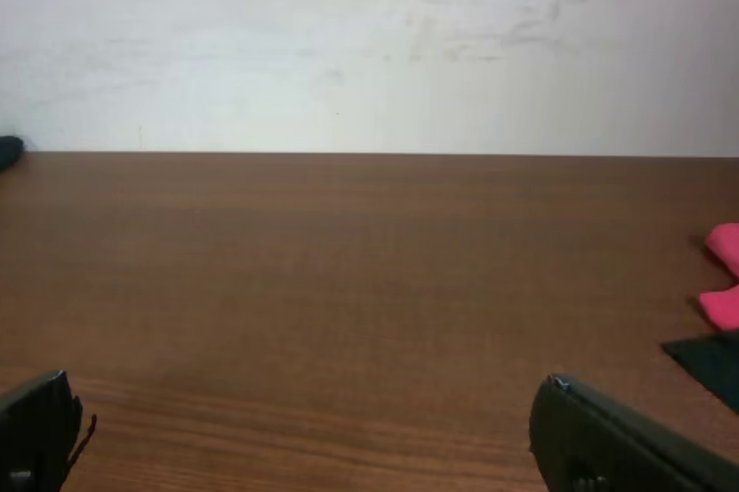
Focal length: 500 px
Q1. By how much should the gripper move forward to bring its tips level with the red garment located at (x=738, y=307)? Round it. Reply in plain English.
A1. Estimated 20 centimeters.

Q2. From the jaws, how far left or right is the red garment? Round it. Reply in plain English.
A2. 29 centimeters right, roughly.

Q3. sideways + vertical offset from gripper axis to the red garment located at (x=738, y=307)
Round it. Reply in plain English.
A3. It's 29 centimeters right and 12 centimeters down.

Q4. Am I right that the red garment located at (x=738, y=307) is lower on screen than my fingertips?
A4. No.

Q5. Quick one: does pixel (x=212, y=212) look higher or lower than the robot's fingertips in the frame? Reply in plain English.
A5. Pixel (x=212, y=212) is higher in the frame.

